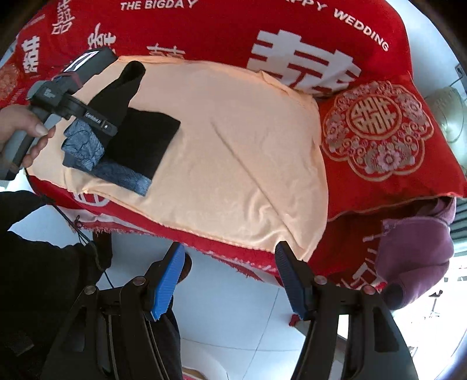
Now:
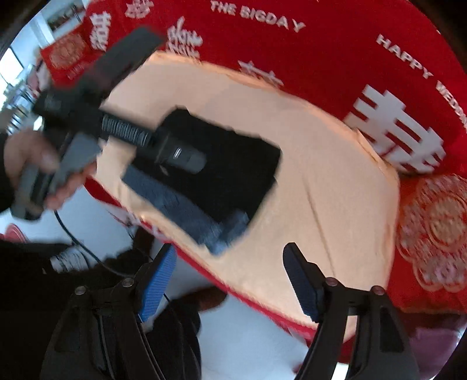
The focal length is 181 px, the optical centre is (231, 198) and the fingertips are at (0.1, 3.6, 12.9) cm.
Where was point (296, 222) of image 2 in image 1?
[210, 154]
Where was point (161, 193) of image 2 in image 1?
[94, 161]
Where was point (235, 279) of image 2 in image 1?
[166, 216]
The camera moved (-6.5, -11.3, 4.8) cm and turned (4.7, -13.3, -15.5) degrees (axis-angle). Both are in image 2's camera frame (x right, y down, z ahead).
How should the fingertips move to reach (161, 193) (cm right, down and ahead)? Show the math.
Match in image 1: (94, 161)
Lens distortion: too large to triangulate
Depth ~ 33.3 cm
Right of the camera ~ -13.5 cm
Down from the camera ~ -1.0 cm
From the fingertips = (right, down, depth) - fingertips = (-13.5, -1.0, 33.3) - (0.1, 3.6, 12.9) = (-13.6, -4.6, 20.4) cm
Between the fingers? no
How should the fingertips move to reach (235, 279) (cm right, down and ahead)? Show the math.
Match in image 1: (166, 216)
Lens distortion: too large to triangulate
Depth ~ 31.8 cm
Right of the camera ~ 0.8 cm
Down from the camera ~ 15.5 cm
From the fingertips = (right, down, depth) - fingertips = (0.8, 15.5, 31.8) - (0.1, 3.6, 12.9) = (0.7, 11.9, 18.9) cm
Between the fingers? no
